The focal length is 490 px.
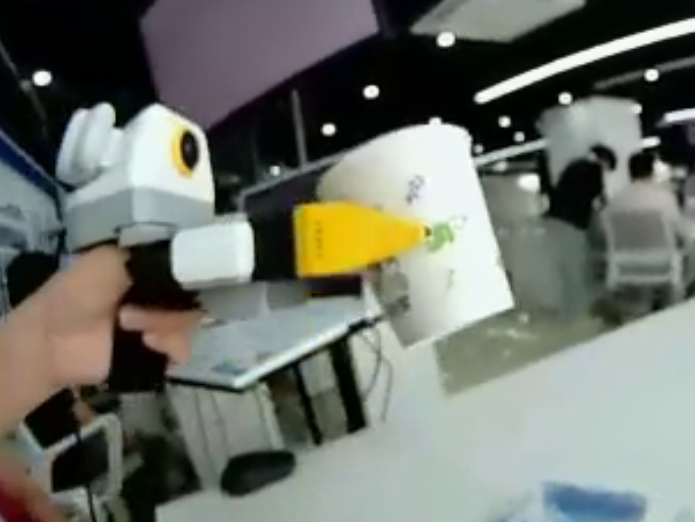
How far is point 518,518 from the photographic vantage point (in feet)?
1.076

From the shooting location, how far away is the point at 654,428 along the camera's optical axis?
0.422 metres

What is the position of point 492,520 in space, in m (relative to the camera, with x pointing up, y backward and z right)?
(-0.216, -0.354, 0.114)

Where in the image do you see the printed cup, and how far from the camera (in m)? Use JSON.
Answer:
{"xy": [435, 232], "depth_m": 0.189}

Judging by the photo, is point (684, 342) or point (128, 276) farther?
point (684, 342)

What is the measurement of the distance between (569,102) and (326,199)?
5.621 m

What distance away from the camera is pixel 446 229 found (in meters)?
0.189

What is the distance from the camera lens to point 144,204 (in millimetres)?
211

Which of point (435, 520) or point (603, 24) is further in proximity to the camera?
point (603, 24)

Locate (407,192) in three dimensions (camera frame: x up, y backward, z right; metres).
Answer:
(0.027, -0.191, 0.023)

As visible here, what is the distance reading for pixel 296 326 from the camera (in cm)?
68.5

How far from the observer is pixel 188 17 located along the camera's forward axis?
0.812 meters

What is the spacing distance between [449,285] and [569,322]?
4.010 m

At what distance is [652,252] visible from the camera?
256.0 centimetres

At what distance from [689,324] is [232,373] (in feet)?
2.579

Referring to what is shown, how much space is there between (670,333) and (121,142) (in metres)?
0.852

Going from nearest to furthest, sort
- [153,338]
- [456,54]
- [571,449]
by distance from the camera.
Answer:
[153,338], [571,449], [456,54]

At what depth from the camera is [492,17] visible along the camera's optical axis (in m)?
3.159
